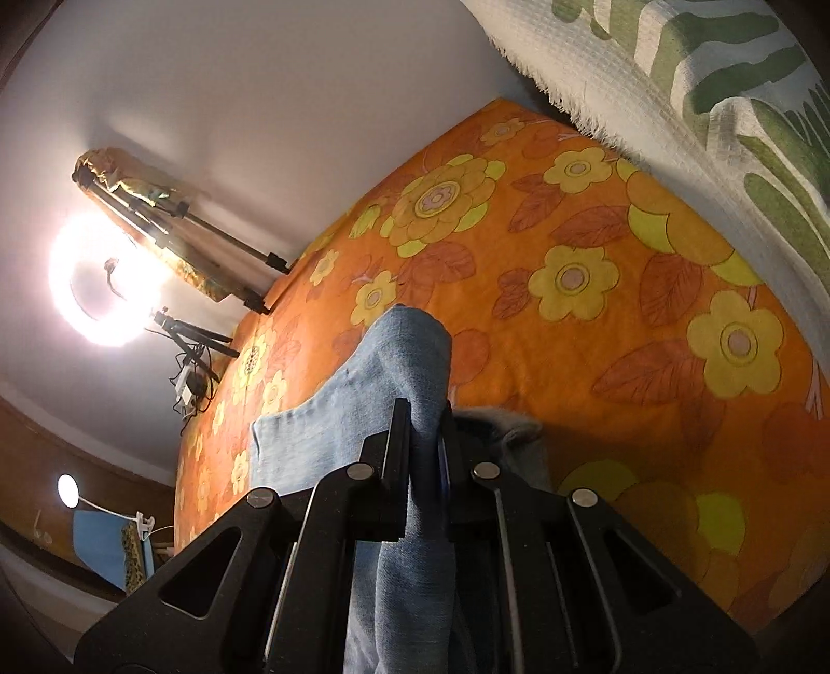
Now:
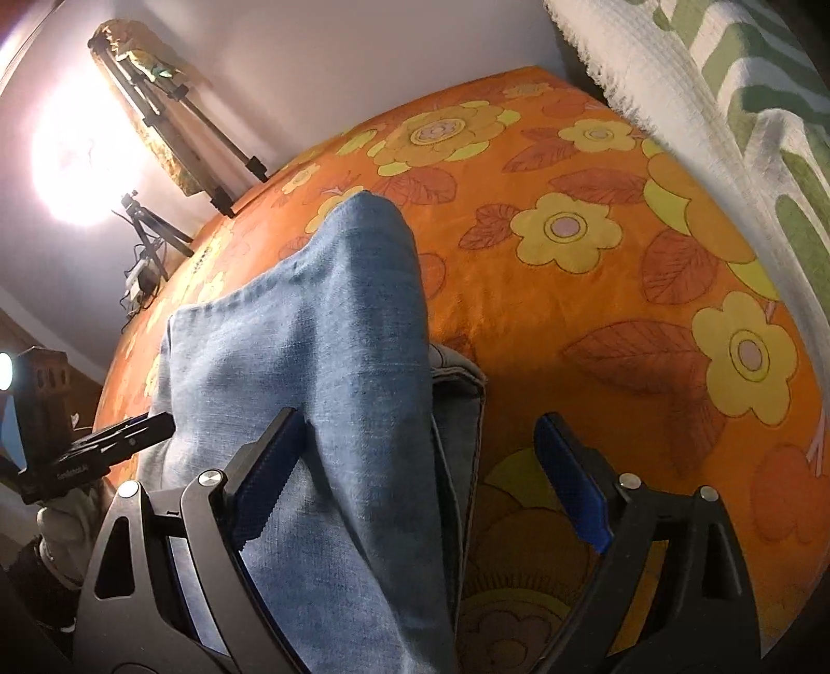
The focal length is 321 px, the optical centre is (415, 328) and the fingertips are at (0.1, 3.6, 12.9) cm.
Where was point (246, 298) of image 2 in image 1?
[318, 404]
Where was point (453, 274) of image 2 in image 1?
[494, 343]
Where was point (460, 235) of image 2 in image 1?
[491, 307]
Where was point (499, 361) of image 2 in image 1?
[547, 408]
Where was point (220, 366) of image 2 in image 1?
[315, 467]
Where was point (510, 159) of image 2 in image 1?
[511, 218]
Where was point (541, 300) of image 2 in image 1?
[567, 350]
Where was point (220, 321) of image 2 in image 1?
[302, 426]
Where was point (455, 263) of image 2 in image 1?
[494, 333]
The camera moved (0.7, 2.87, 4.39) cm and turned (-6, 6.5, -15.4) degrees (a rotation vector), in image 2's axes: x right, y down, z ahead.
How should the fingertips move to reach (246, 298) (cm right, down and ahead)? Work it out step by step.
In image 1: (318, 404)
Lens distortion: too large to triangulate
Depth by eye ≈ 15.4 cm
Right of the camera ≈ -9.1 cm
Down from the camera ≈ -1.6 cm
Offset = (right, down, depth) − fingertips = (-9.1, -1.6, 15.4) − (0.1, 3.6, 12.9) = (-9.2, -5.2, 2.5) cm
Between the fingers? no
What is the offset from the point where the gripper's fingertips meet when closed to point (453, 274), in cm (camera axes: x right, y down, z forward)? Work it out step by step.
In image 1: (494, 343)
Lens distortion: small
Corrected for the turn = (494, 343) rotated by (6, -6.5, 15.4) degrees = (454, 325)
Disparity in y = 325 − 274 = 51 px
Pixels from centre = 325 − 328 = -3 px
Depth = (focal length × move down − pixels from centre × move ahead) / disparity = (321 × 2.87 − (-3) × 4.39) / 51 = (921.27 − (-13.17)) / 51 = 934.44 / 51 = 18.3 cm
Right of the camera = (x − centre x) × depth / focal length = (453 − 415) × 18.3 / 321 = 2.2 cm
Down from the camera = (y − centre y) × depth / focal length = (274 − 328) × 18.3 / 321 = -3.1 cm
Offset = (right, down, depth) − fingertips = (2.2, -3.1, 18.3) − (0.1, 3.6, 12.9) = (2.1, -6.7, 5.4) cm
Between the fingers? no
